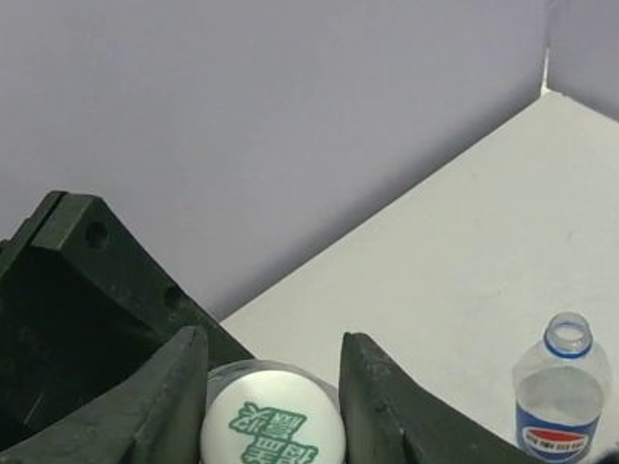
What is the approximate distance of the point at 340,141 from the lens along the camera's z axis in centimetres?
76.3

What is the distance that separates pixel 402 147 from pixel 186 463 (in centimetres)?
75.0

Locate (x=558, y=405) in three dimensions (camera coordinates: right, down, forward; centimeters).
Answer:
(18.0, 12.5, 48.2)

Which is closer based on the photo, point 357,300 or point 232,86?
point 232,86

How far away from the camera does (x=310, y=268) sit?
32.40 inches

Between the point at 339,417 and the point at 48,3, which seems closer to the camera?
the point at 339,417

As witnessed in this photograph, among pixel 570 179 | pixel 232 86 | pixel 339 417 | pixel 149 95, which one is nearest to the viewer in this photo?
pixel 339 417

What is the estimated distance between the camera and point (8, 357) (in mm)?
178

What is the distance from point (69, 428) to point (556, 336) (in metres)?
0.418

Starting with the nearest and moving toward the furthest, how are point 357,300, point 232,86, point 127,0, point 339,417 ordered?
point 339,417 → point 127,0 → point 232,86 → point 357,300

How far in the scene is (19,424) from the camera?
0.183 metres

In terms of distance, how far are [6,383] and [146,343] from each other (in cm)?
4.1

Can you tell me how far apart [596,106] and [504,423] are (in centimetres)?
48.3

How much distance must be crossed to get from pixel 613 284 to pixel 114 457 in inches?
29.22

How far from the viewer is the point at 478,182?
2.828ft

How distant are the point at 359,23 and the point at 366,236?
0.265m

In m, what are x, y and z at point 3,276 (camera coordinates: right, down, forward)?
(-0.082, 0.012, 0.175)

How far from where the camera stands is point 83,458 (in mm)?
73

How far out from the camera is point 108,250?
19.1cm

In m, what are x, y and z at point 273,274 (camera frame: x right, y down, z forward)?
(-0.045, 0.053, 0.815)

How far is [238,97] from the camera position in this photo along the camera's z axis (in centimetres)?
64.6

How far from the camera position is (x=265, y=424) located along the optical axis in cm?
12.8
